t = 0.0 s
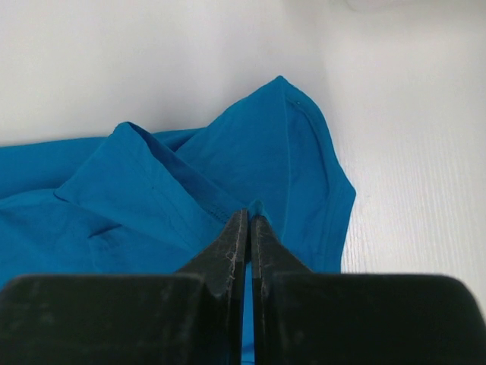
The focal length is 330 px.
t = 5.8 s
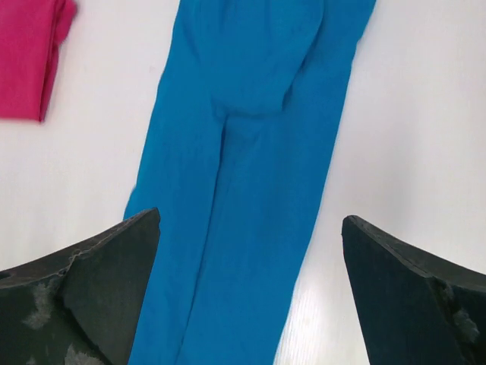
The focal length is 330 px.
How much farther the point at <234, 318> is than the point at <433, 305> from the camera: 29.5 cm.
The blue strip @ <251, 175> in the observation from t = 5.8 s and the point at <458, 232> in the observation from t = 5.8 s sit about 23.1 cm from each other.
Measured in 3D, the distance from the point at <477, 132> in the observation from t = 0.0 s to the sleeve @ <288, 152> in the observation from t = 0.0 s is 17.9 cm.
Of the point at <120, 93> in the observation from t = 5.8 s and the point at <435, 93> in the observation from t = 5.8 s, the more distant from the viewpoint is the point at <120, 93> in the observation from t = 5.8 s.
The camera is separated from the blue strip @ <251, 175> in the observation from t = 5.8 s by 39.0 cm.
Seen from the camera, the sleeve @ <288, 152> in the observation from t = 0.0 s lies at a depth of 27.8 cm.
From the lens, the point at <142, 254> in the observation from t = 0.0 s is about 30.5 cm away.
